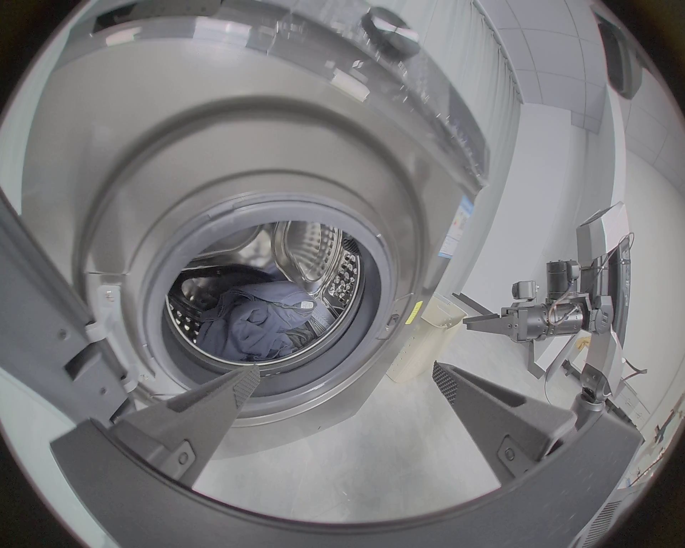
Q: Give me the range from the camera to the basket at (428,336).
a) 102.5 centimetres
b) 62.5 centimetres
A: b
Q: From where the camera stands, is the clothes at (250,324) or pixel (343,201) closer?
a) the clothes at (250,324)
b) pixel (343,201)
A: b
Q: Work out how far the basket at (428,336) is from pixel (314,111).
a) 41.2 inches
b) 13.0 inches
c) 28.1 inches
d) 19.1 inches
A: c
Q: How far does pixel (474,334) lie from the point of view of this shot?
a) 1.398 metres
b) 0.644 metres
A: a
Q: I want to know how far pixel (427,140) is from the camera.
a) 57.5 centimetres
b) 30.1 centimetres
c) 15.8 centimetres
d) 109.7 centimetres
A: c
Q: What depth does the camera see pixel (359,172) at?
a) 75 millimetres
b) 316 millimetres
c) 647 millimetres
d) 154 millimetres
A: d
